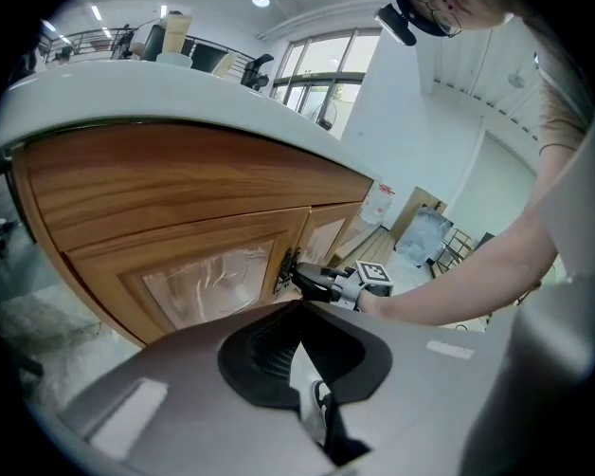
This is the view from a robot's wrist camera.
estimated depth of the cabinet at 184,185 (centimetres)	9
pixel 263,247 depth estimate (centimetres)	21
